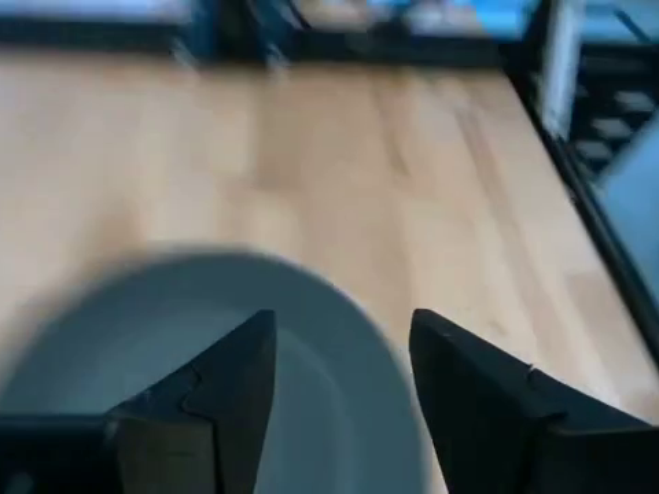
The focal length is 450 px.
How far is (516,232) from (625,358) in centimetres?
13.2

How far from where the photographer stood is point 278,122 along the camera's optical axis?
1.461 feet

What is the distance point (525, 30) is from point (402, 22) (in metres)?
0.14

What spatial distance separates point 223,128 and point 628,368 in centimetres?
40.6

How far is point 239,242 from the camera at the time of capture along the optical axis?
1.192ft

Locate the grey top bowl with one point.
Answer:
(136, 342)

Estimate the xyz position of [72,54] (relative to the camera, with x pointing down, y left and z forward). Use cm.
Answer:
(-20.4, 27.2, 45.2)

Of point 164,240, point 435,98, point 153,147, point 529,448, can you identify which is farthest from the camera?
point 435,98

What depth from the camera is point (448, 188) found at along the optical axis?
17.09 inches

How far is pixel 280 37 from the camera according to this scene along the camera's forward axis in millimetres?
499

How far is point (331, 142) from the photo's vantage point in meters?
0.44

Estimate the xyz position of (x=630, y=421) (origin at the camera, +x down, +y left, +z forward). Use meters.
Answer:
(0.023, -0.039, 0.060)

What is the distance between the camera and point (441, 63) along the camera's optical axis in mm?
544

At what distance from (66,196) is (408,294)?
0.29 meters

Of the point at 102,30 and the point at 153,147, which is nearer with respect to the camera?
the point at 153,147

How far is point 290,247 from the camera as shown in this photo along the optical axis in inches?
14.54

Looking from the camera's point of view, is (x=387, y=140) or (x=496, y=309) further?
(x=387, y=140)

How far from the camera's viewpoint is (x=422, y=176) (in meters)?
0.44
